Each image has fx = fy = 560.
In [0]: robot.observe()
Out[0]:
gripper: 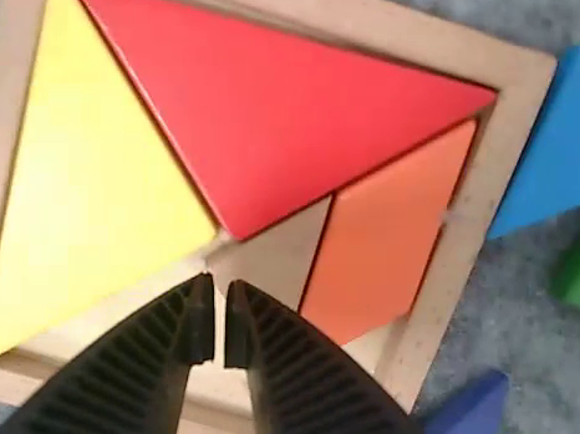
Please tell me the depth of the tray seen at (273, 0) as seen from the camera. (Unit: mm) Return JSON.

{"answer_mm": 123}

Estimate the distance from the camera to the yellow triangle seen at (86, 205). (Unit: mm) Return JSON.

{"answer_mm": 133}

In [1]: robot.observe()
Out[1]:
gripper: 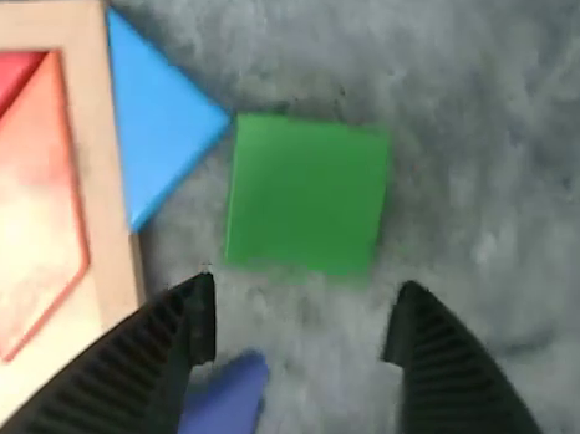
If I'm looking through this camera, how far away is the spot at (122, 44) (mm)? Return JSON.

{"answer_mm": 117}

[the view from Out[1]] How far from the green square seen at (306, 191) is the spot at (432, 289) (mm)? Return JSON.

{"answer_mm": 43}

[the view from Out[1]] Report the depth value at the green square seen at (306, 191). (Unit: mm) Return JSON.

{"answer_mm": 129}

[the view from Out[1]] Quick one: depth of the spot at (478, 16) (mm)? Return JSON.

{"answer_mm": 129}

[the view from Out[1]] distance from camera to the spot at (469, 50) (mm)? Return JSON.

{"answer_mm": 131}

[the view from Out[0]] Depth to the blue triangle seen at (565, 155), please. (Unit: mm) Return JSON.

{"answer_mm": 136}

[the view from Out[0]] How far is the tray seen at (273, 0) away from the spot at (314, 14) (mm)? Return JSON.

{"answer_mm": 10}

